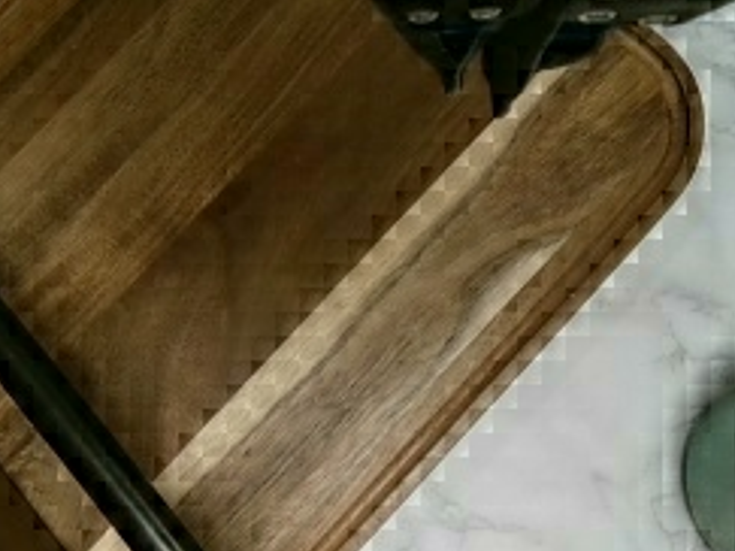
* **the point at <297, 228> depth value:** 44.8 centimetres.
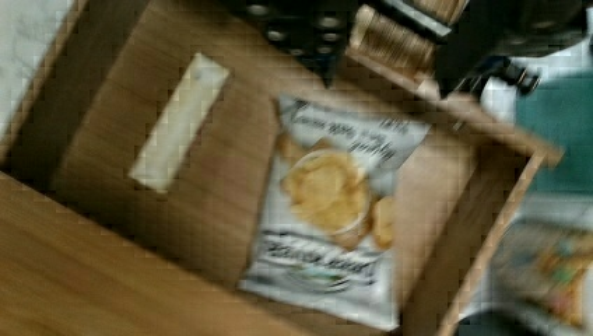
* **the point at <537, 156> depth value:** 31.0 centimetres.
